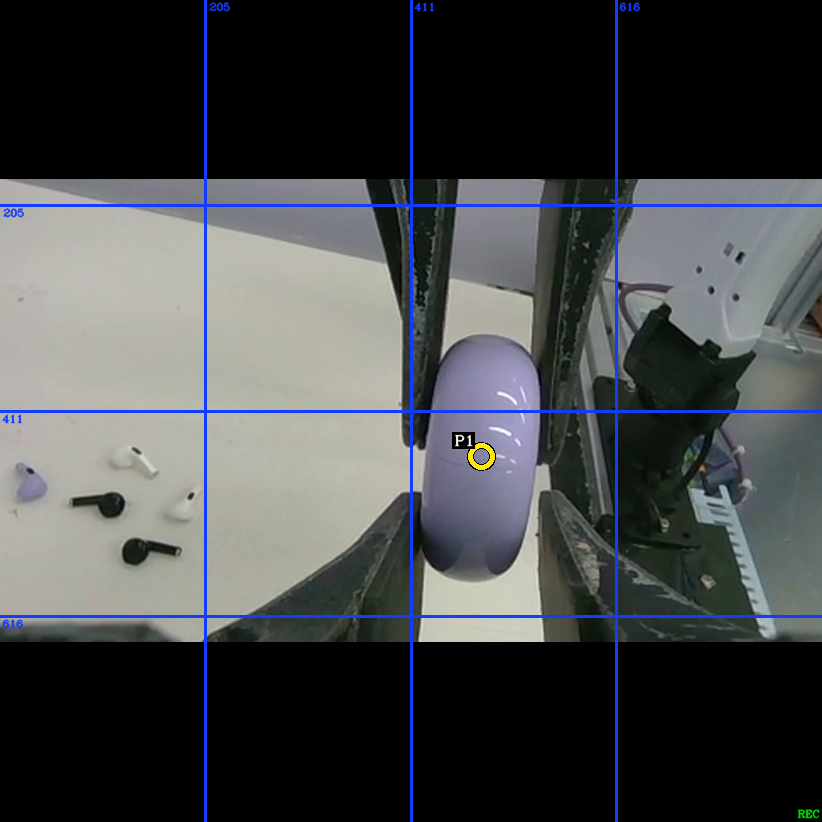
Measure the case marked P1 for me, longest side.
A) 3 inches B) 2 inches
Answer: B
